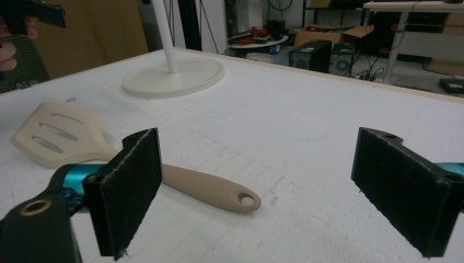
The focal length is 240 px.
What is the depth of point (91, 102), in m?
0.429
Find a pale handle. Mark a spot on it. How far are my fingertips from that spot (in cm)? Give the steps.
Where the fingertips would meet: pixel (250, 145), depth ≈ 11.2 cm
Pale handle: pixel (215, 190), depth ≈ 20.0 cm
Forward = object depth - fingertip depth = 20.0 - 11.2 = 8.8 cm
Right of the fingertips ≈ -2.3 cm
Down from the fingertips ≈ 4.3 cm
Distance = √(forward² + right² + down²) = √(8.8² + (-2.3)² + 4.3²) = 10.1 cm
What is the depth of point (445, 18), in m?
1.745
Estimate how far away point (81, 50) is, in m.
1.614
